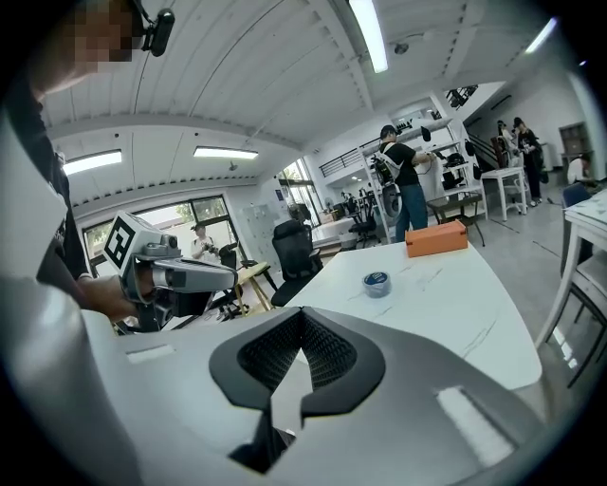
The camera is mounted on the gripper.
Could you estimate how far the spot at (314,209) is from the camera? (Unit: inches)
227.4in
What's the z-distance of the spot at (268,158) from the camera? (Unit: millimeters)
3526mm
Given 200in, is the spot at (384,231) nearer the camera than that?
Yes
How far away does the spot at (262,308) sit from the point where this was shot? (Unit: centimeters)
158.7cm
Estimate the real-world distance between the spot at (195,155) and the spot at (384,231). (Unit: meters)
3.803m
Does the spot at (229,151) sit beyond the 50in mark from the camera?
Yes
